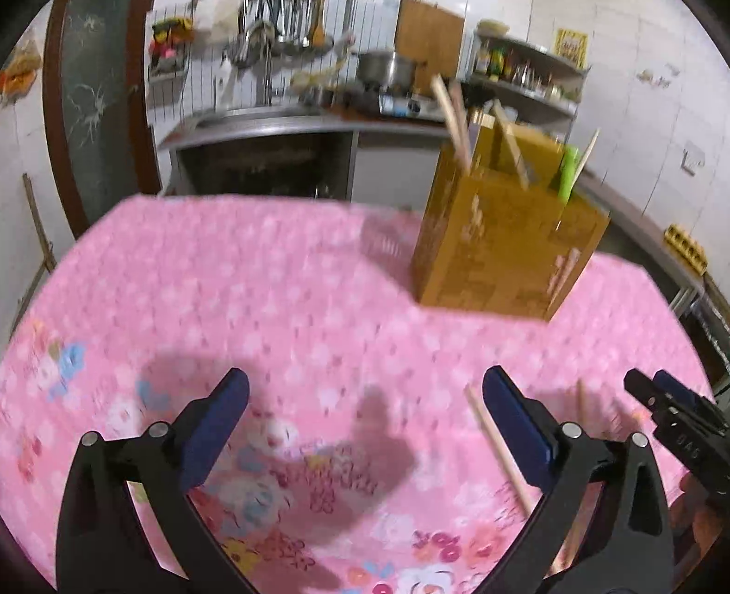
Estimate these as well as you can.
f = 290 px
The scene depth at the sink seen at (253, 121) is 71.0 centimetres.
The depth of point (350, 207) is 36.8 centimetres.
The distance from the camera to the green-handled utensil seen at (568, 174) is 21.2 centimetres.
The distance between the camera and point (408, 181) comes out to 113.0 centimetres.
In this photo, of the pink flowered tablecloth seen at (295, 297) and point (209, 217), the more distant one is point (209, 217).
Measured from the camera, the yellow-brown slotted utensil holder seen at (503, 246) is 20.5 centimetres away.
Seen from the camera, of point (405, 220) and point (431, 72) the further one is point (431, 72).
Point (496, 324) has a depth from the camera of 25.0 centimetres.
